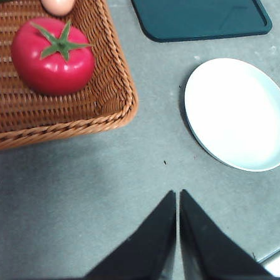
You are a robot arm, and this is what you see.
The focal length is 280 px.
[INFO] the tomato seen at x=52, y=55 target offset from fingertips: 0.13 m to the left, then 0.04 m up, then 0.19 m forward
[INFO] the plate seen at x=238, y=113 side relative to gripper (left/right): right
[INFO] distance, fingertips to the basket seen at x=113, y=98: 0.23 m
